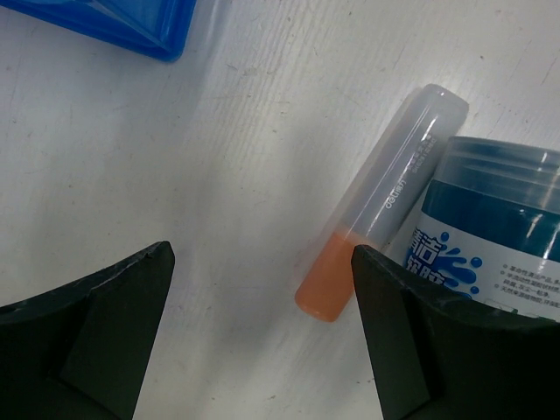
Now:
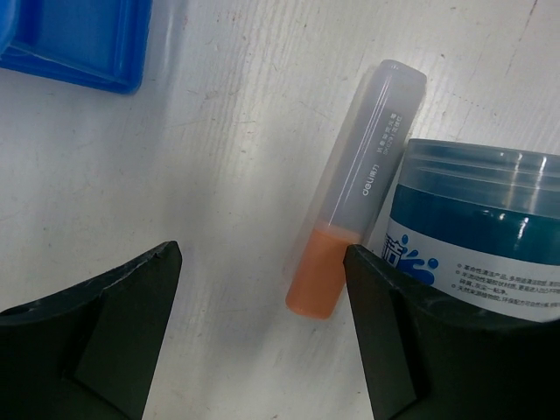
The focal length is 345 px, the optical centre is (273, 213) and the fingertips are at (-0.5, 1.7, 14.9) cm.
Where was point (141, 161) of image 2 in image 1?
[173, 129]
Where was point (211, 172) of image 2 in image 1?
[240, 148]
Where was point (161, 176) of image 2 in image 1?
[190, 145]
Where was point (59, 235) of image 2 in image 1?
[83, 194]
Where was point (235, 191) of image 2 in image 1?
[262, 169]
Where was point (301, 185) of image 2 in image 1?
[328, 168]
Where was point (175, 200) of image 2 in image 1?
[201, 171]
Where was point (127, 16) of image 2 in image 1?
out of view
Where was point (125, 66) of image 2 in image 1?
[170, 33]
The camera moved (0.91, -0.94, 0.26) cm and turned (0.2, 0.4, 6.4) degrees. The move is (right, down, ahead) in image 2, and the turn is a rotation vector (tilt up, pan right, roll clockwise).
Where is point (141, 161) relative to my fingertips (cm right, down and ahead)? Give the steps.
Same point in image 1: (173, 129)
Lens distortion: small
Corrected for the turn = (173, 129) rotated by (-0.2, -0.4, -6.4) degrees = (162, 142)
Parallax in x = 162 - 141 = 21 px
Pixels from centre = 162 - 273 = -111 px
Depth = (focal length * move right - pixels from centre * move ahead) / parallax = (345 * 0.91 - (-111) * 0.26) / 21 = (313.95 - (-28.86)) / 21 = 342.81 / 21 = 16.3 cm
Right of the camera = (x - centre x) * depth / focal length = (141 - 273) * 16.3 / 345 = -6.2 cm
Down from the camera = (y - centre y) * depth / focal length = (161 - 213) * 16.3 / 345 = -2.5 cm
From the fingertips = (right, down, depth) - fingertips = (-6.2, -2.5, 16.3) - (-0.5, 1.7, 14.9) = (-5.7, -4.2, 1.4) cm
Between the fingers? no
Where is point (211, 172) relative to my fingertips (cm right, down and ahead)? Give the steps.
Same point in image 1: (240, 148)
Lens distortion: small
Corrected for the turn = (240, 148) rotated by (-0.2, -0.4, -6.4) degrees = (231, 153)
Parallax in x = 231 - 211 = 20 px
Pixels from centre = 231 - 273 = -42 px
Depth = (focal length * move right - pixels from centre * move ahead) / parallax = (345 * 0.91 - (-42) * 0.26) / 20 = (313.95 - (-10.92)) / 20 = 324.87 / 20 = 16.2 cm
Right of the camera = (x - centre x) * depth / focal length = (211 - 273) * 16.2 / 345 = -2.9 cm
Down from the camera = (y - centre y) * depth / focal length = (172 - 213) * 16.2 / 345 = -1.9 cm
From the fingertips = (right, down, depth) - fingertips = (-2.9, -1.9, 16.2) - (-0.5, 1.7, 14.9) = (-2.4, -3.6, 1.3) cm
Between the fingers? no
